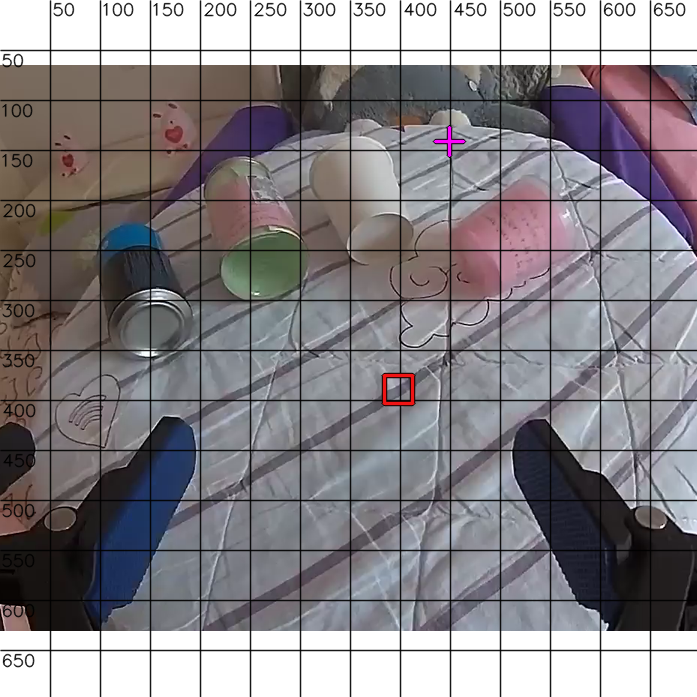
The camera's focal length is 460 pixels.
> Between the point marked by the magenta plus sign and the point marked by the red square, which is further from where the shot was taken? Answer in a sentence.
Comparing how far the point marked by the red square and the point marked by the magenta plus sign are from the camera, the farther is the point marked by the magenta plus sign.
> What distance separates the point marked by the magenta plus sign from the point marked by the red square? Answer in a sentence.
The point marked by the magenta plus sign and the point marked by the red square sit about 32.2 cm from each other.
